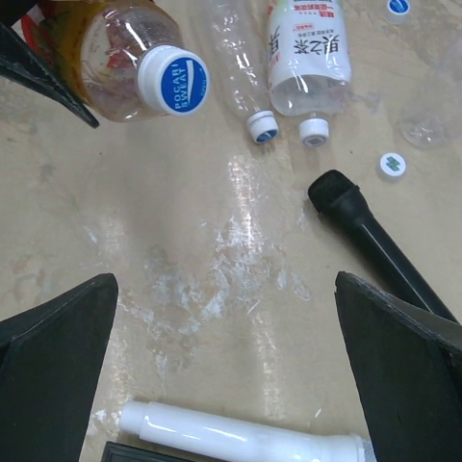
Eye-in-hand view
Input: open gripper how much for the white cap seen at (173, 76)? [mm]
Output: 33
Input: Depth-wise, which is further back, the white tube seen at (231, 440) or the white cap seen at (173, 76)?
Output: white tube
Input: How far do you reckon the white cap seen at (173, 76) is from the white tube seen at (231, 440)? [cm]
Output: 28
